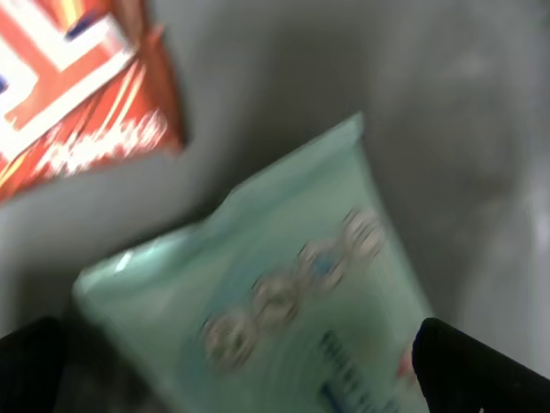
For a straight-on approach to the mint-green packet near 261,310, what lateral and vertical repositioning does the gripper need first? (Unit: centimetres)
Right by 0.8 cm, up by 0.7 cm
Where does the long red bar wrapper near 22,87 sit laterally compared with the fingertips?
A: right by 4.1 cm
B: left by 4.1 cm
B
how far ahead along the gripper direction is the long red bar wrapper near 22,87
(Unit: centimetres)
0.5 cm
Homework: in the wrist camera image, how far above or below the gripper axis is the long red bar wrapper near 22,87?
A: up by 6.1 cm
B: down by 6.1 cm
A
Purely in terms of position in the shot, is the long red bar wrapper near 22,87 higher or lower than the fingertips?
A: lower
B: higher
B
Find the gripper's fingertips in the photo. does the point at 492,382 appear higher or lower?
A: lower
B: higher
A
